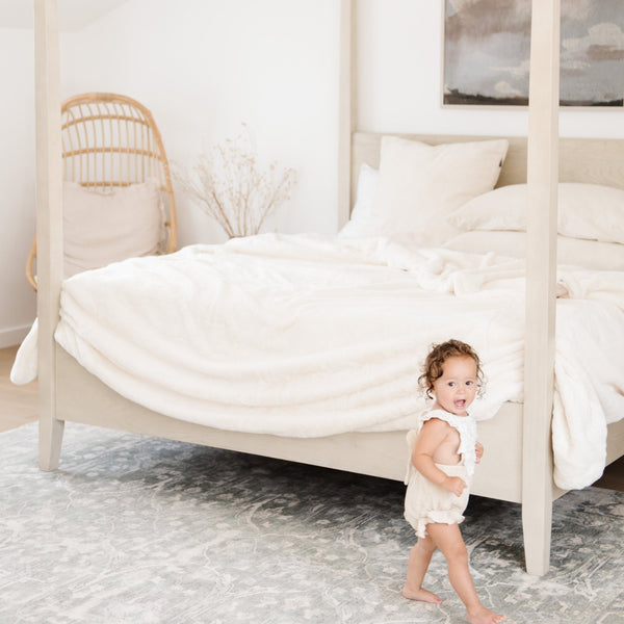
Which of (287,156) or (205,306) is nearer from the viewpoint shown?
(205,306)

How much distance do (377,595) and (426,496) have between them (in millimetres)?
281

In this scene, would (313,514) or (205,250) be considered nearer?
(313,514)

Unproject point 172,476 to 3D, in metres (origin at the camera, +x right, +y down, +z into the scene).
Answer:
(-0.42, 0.49, 3.24)

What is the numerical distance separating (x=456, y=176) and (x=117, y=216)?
5.36ft

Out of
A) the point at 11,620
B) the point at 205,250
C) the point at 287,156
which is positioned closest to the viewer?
the point at 11,620

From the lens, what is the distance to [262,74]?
485cm

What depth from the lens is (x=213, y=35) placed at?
4949 mm

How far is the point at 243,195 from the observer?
496 cm

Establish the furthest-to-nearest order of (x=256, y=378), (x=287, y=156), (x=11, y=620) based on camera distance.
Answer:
(x=287, y=156) > (x=256, y=378) > (x=11, y=620)

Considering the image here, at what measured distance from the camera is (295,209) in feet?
16.0

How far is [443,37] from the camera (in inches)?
171

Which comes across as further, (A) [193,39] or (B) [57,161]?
(A) [193,39]

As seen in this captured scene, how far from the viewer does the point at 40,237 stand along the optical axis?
3.21 m

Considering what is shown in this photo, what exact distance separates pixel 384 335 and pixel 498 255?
3.56 ft

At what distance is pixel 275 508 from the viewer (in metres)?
2.95

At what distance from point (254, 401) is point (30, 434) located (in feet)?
3.93

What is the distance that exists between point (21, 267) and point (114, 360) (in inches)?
91.9

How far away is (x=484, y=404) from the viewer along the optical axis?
97.8 inches

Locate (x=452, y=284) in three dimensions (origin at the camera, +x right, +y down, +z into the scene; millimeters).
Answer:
(380, -74, 2920)

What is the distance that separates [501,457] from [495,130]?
2.07 meters

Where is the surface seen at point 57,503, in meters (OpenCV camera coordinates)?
(-0.70, 0.53, 2.99)

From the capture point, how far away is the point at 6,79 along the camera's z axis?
16.5 feet
